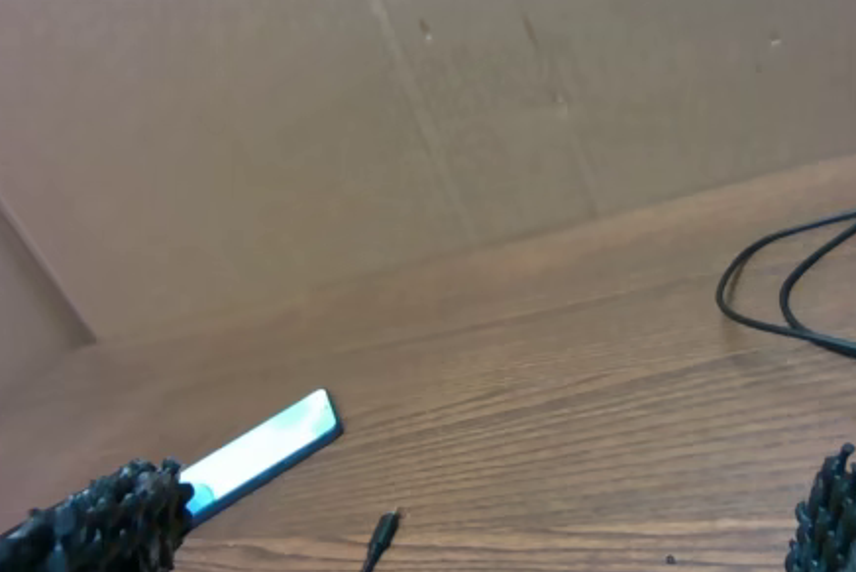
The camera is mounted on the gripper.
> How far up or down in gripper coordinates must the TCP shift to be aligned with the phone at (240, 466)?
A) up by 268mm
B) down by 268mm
B)
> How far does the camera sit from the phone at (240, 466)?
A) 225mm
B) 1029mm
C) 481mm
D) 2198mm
C)
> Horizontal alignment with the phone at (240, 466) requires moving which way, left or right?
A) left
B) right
A)
